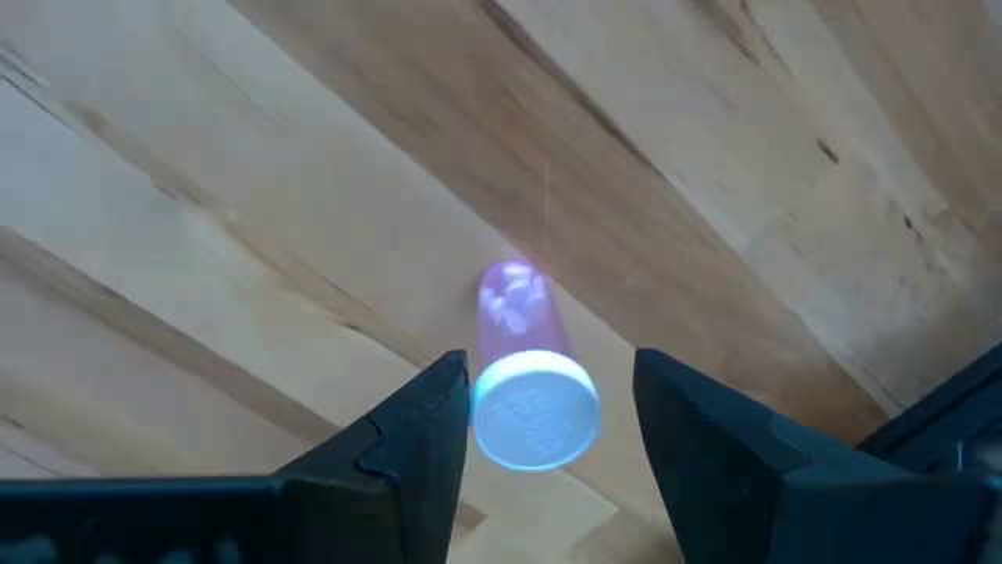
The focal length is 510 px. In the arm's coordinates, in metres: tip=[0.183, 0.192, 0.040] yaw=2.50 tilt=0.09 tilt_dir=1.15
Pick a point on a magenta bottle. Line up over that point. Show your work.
Magenta bottle: pixel (528, 373)
Going straight down, the gripper lands at: (560, 368)
Offset right in the image ≈ -0.008 m
Offset up in the image ≈ 0.007 m
Image right, in the arm's axes = (cos(yaw), sin(yaw)) = (cos(2.50), sin(2.50)) = (-0.801, 0.598)
Image up, in the arm's axes = (-sin(yaw), cos(yaw)) = (-0.598, -0.801)
Move = offset right · image right + offset up · image up = -0.008 · (-0.801, 0.598) + 0.007 · (-0.598, -0.801) = (0.002, -0.010) m
New position = tip + move = (0.183, 0.192) + (0.002, -0.010) = (0.185, 0.182) m
Distance to move = √(0.002² + (-0.010)²) = 0.010 m
Already lined up (within 0.02 m)? 0.010 < 0.02, so yes
